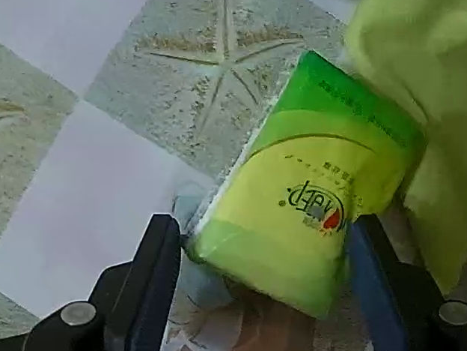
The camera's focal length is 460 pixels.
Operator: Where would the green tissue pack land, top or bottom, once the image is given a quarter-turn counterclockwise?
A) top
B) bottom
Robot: A) top
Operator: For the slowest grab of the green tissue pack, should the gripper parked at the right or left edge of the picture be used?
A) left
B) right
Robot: A) left
